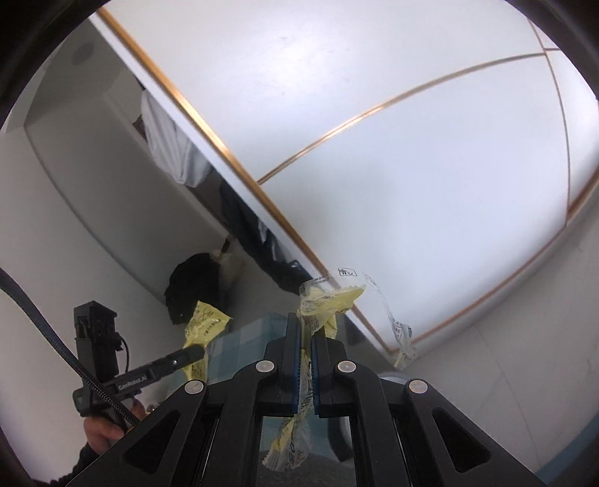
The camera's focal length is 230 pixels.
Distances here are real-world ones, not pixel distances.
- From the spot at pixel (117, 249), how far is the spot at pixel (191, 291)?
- Roughly 69.5 centimetres in a straight line.
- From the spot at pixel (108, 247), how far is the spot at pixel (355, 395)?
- Roughly 180.9 centimetres in a straight line.
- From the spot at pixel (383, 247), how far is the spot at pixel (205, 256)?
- Roughly 153.9 centimetres in a straight line.
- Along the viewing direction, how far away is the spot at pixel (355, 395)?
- Around 6.5 centimetres.
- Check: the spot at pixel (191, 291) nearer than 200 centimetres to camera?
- Yes.
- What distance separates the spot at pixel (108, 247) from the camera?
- It's 118.3 centimetres away.
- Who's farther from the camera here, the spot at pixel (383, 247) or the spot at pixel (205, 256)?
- Looks like the spot at pixel (205, 256).
